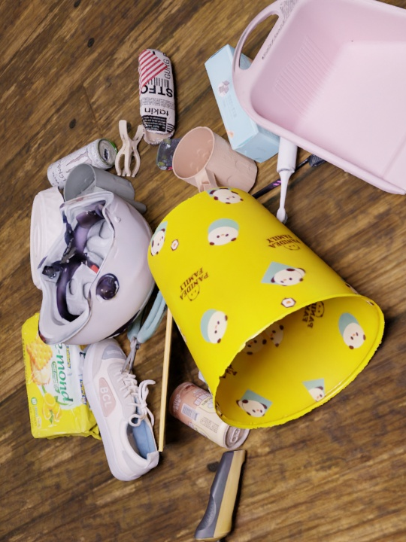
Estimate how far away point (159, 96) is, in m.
1.176
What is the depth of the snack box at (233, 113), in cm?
105.2
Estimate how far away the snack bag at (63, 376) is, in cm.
124.1
